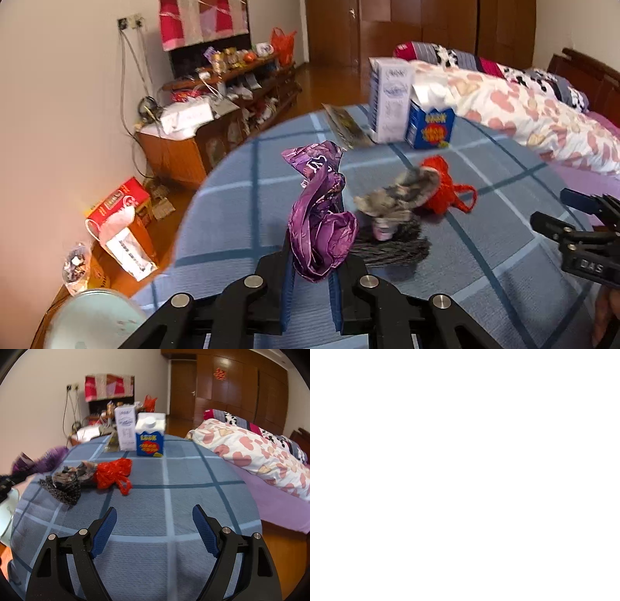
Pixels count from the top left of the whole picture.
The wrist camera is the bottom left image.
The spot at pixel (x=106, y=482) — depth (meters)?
0.208 m
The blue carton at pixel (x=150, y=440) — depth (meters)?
0.297 m
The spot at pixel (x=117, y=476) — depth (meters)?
0.221 m
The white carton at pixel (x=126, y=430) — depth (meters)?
0.310 m
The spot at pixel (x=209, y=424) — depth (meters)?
1.017 m
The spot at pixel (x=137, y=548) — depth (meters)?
0.136 m
